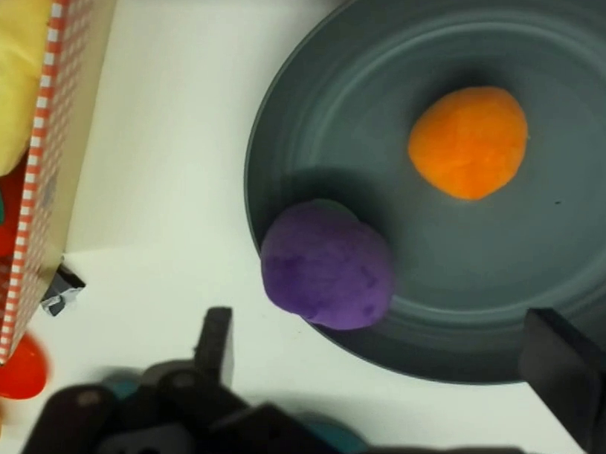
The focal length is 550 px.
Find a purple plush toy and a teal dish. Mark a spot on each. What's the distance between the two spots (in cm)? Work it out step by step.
Purple plush toy: at (325, 253), depth ≈ 29.7 cm
Teal dish: at (599, 239), depth ≈ 31.3 cm
Offset in the image plane ≈ 15.9 cm
Depth offset = 31.3 − 29.7 = 1.6 cm
Distance = √(offset in the image plane² + depth offset²) = √(15.9² + 1.6²) = 16.0 cm
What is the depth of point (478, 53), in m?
0.277
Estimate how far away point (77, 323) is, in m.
0.465
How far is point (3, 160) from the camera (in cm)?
29.5
